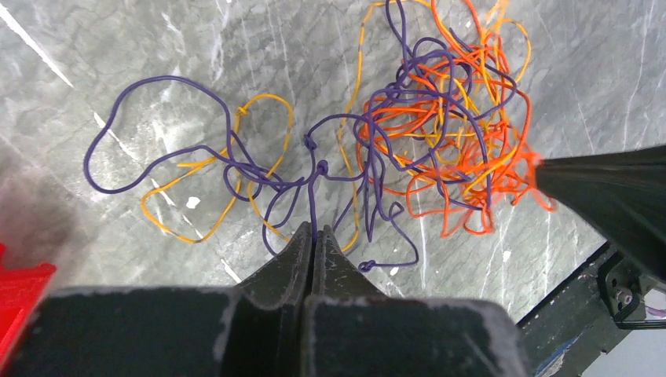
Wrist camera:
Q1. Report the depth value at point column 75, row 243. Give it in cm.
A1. approx. 16.8 cm

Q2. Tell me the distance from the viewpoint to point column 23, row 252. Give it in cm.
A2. approx. 16.1 cm

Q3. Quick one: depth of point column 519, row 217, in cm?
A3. approx. 27.4 cm

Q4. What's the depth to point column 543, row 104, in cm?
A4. approx. 25.6 cm

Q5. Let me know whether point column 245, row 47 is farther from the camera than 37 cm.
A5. nope

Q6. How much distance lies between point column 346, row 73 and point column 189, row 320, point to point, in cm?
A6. approx. 18.5 cm

